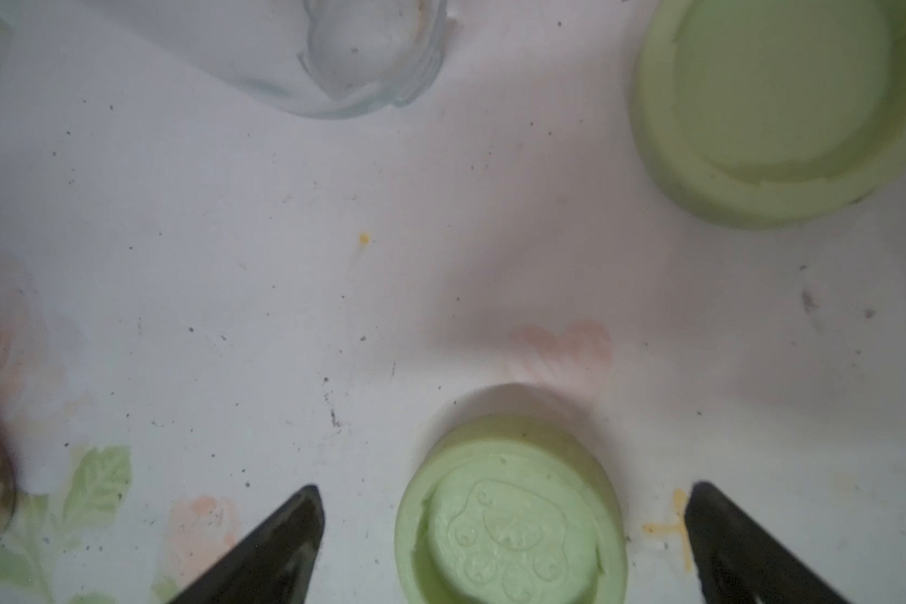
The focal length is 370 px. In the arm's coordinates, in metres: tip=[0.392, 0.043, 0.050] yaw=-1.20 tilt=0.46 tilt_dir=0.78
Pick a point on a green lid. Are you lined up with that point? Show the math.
Green lid: pixel (508, 532)
Going straight down, the gripper lands at: (522, 452)
Gap right in the image ≈ -0.006 m
Gap up in the image ≈ -0.033 m
Image right, in the arm's axes = (cos(yaw), sin(yaw)) = (cos(-1.20), sin(-1.20)) = (0.362, -0.932)
Image up, in the arm's axes = (-sin(yaw), cos(yaw)) = (0.932, 0.362)
Move = gap right · image right + gap up · image up = -0.006 · (0.362, -0.932) + (-0.033) · (0.932, 0.362) = (-0.033, -0.006) m
New position = tip + move = (0.392, 0.043) + (-0.033, -0.006) = (0.359, 0.037) m
Length of the move = √((-0.033)² + (-0.006)²) = 0.034 m
Lined up (within 0.02 m)? 0.034 ≥ 0.02, so no
